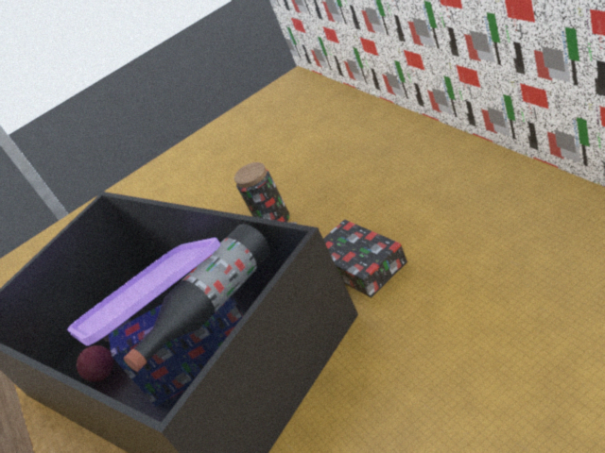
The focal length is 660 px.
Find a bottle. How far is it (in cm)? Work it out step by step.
Location: (203, 291)
Opposite edges: (129, 365), (260, 234)
Size in the image = √((260 − 129)² + (365 − 234)²) = 185 px
Real size ≈ 30.5 cm
Depth = focal length × real size ÷ size in the image = 660 × 30.5 ÷ 185 = 108.8 cm
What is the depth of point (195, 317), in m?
1.036
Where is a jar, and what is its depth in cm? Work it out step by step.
Location: (261, 192)
Opposite edges: (245, 203), (276, 188)
Size in the image = √((276 − 245)² + (203 − 188)²) = 34 px
Real size ≈ 7.4 cm
Depth = focal length × real size ÷ size in the image = 660 × 7.4 ÷ 34 = 143.6 cm
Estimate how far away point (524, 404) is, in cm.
95.4
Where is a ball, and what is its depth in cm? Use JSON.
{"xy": [95, 363], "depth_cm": 127.4}
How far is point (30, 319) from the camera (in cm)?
133.9
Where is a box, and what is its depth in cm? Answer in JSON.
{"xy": [364, 257], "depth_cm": 123.3}
